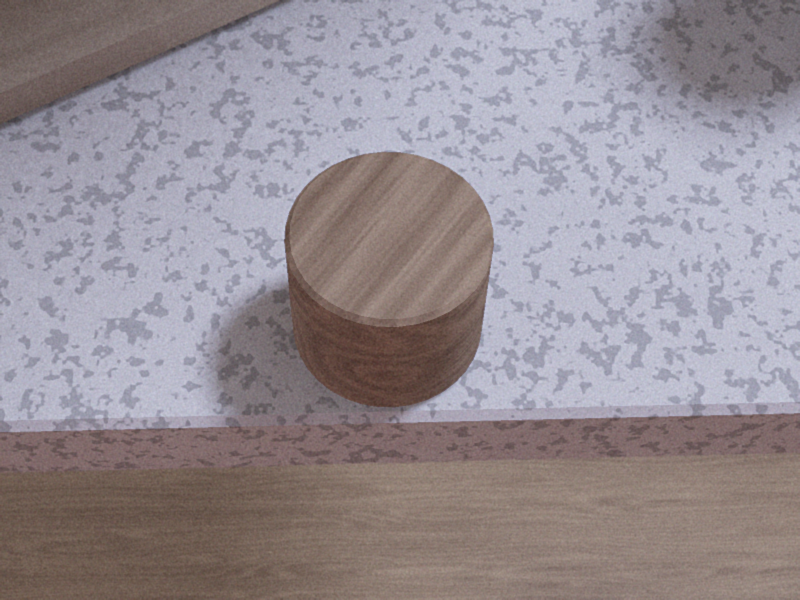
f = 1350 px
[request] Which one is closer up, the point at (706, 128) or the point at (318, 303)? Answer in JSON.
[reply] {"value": "point at (318, 303)"}
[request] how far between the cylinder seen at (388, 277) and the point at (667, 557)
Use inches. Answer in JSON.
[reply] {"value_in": 41.7}
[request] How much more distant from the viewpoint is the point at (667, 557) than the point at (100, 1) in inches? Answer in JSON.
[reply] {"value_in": 36.3}
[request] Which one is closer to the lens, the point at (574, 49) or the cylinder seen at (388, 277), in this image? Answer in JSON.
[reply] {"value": "cylinder seen at (388, 277)"}
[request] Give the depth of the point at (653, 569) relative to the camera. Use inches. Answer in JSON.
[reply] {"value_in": 50.2}
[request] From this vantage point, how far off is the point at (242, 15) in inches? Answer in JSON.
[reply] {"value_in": 14.6}
